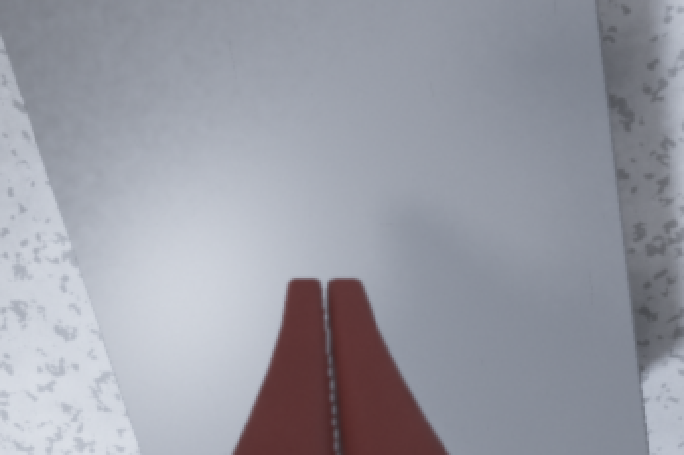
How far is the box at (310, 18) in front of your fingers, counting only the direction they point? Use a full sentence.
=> Depth-wise, along the approach, the box at (310, 18) lies in front of the fingers by 3.7 inches.
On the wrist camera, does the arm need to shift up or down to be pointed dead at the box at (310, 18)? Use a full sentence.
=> Judging by the wrist camera, the tool tip reaches alignment with the box at (310, 18) by moving up.
